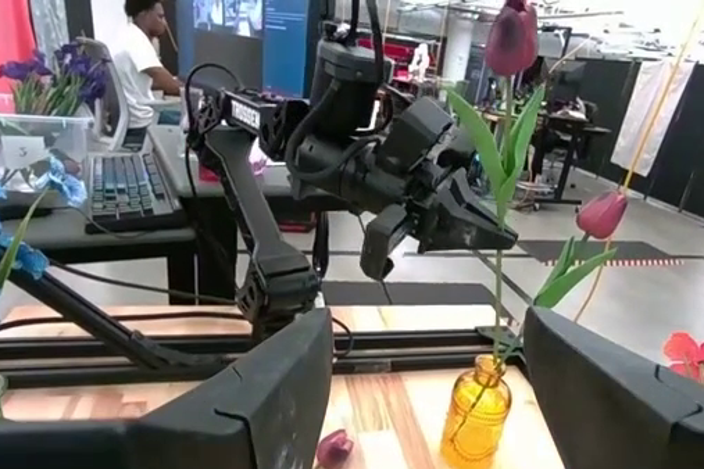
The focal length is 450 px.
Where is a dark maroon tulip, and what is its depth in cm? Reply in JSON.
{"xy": [333, 448], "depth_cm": 47.2}
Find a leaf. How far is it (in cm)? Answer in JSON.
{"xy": [553, 293], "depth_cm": 43.2}
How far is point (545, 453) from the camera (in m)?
0.542
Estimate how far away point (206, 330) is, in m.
0.659
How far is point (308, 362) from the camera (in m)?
0.082
